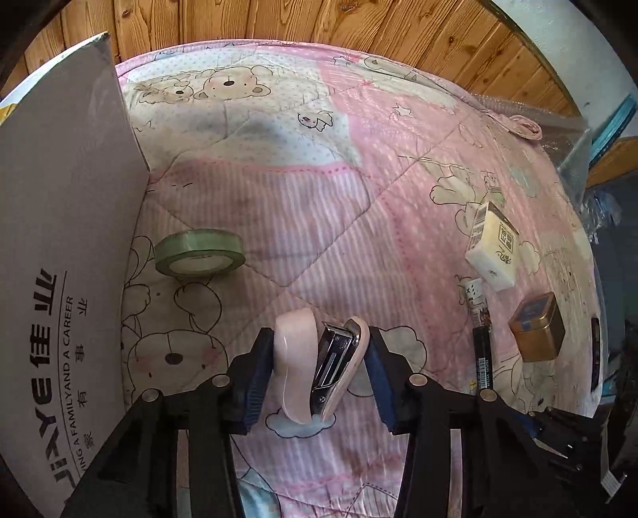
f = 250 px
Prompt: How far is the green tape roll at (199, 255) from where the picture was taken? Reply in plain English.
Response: Estimated at 10.3 centimetres.

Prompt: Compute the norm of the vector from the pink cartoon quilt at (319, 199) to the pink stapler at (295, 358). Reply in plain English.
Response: roughly 11.2 centimetres

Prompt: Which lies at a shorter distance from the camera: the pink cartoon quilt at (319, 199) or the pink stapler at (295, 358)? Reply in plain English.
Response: The pink stapler, I think.

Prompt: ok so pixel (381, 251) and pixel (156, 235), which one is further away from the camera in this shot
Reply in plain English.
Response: Pixel (381, 251) is more distant.

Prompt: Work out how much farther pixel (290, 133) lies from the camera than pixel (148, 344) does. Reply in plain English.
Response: Approximately 7.0 centimetres.

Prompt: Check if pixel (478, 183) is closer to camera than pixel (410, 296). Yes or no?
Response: no

